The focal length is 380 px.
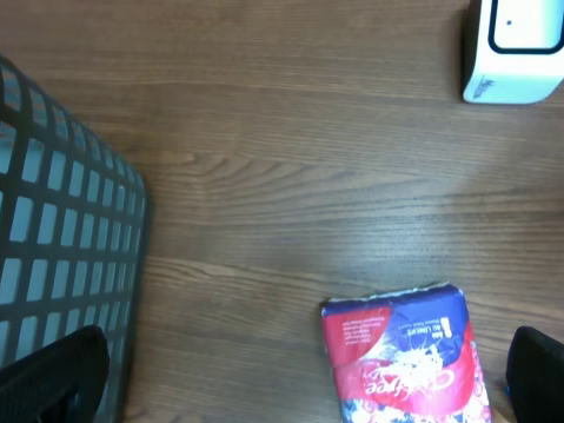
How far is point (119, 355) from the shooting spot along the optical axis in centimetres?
38.8

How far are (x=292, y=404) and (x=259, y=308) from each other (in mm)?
105

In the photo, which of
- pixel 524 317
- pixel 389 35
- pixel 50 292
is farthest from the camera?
pixel 389 35

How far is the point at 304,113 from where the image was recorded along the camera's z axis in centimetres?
44.7

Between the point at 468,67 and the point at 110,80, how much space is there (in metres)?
0.427

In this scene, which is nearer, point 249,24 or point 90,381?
point 90,381

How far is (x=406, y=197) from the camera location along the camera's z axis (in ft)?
1.359

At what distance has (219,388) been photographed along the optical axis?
40.9 centimetres

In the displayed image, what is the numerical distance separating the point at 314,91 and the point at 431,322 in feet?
0.928

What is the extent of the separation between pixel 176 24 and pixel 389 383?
0.480 m

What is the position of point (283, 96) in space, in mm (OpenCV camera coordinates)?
(2, -137, 454)

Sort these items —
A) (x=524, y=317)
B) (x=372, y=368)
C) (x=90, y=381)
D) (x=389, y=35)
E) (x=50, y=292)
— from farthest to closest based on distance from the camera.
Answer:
1. (x=389, y=35)
2. (x=524, y=317)
3. (x=372, y=368)
4. (x=50, y=292)
5. (x=90, y=381)

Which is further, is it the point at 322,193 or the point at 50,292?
the point at 322,193

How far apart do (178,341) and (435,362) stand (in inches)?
10.47

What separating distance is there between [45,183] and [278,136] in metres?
0.255

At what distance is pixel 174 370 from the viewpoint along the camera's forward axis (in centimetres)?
41.9

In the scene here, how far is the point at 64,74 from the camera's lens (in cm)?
50.3

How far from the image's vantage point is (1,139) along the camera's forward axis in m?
0.211

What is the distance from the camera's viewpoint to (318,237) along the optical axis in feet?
1.381

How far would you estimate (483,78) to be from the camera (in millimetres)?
375

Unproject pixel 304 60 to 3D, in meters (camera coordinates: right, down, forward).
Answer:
(0.028, -0.181, 0.458)

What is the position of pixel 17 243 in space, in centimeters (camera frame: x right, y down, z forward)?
(-15.3, 1.8, 22.8)

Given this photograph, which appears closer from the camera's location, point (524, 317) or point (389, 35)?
point (524, 317)
